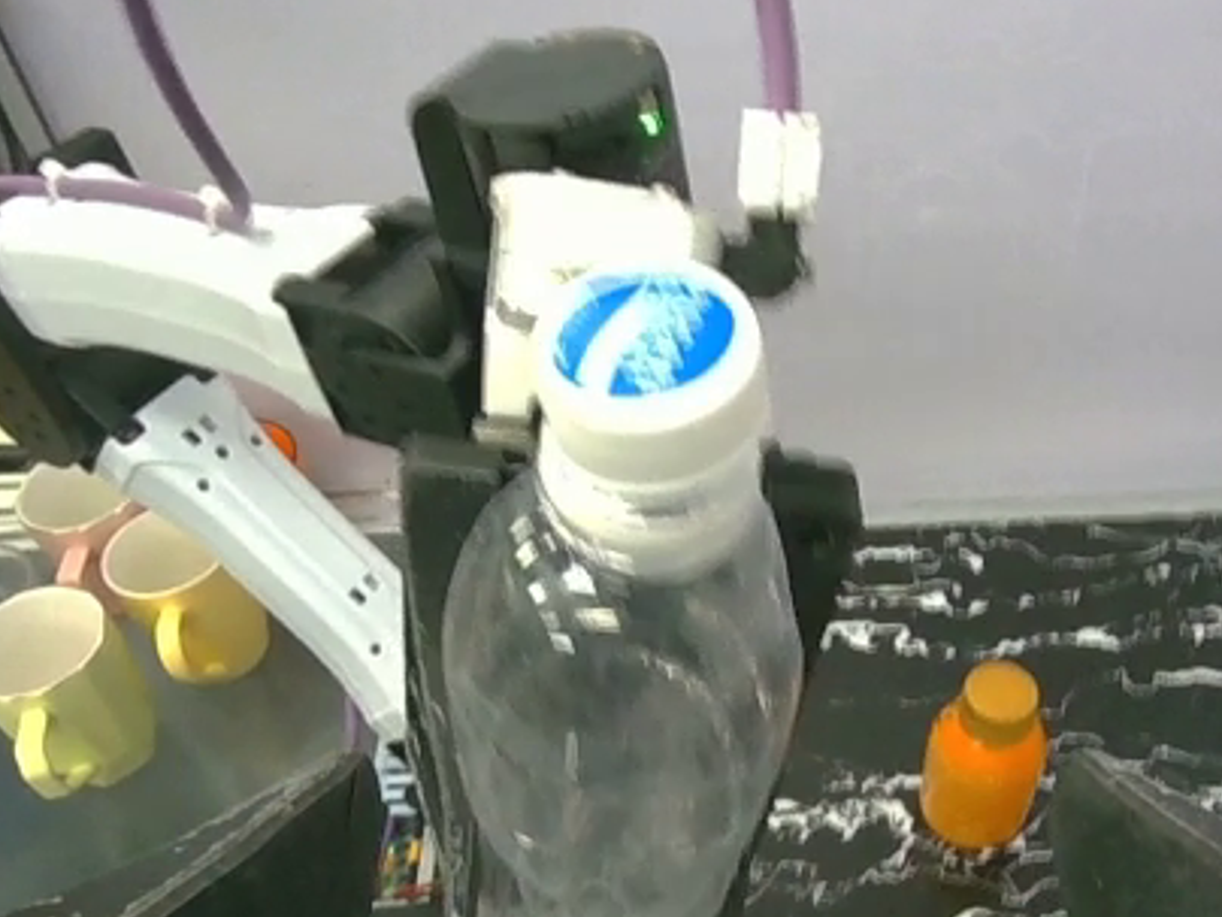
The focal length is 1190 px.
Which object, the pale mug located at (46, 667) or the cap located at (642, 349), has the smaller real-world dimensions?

The cap.

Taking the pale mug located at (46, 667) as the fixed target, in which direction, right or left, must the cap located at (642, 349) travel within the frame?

Left.

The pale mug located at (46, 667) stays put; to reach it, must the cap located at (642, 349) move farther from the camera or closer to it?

Farther.

